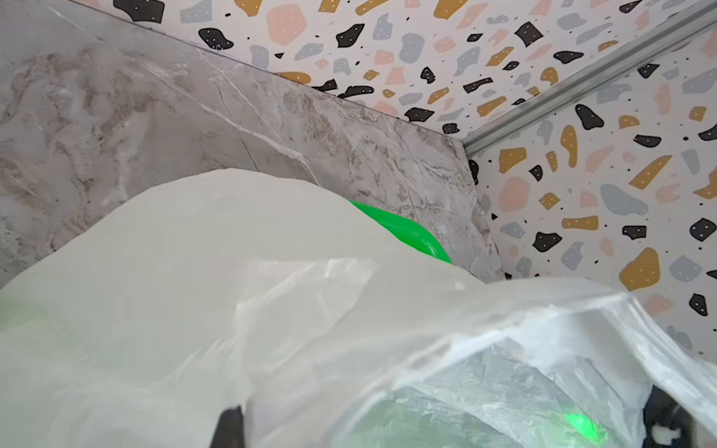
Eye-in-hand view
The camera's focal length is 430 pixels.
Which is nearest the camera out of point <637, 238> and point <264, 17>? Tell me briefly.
It's point <264, 17>.
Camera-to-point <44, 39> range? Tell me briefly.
Maybe 34.1 cm.
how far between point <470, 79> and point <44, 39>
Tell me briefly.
Roughly 61.0 cm in a straight line.
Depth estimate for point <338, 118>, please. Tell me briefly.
63.0 cm or so.
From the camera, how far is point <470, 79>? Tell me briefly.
It's about 74.0 cm away.
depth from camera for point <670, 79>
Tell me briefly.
Roughly 75.3 cm from the viewpoint.
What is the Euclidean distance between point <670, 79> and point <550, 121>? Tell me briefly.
15.8 cm or so.
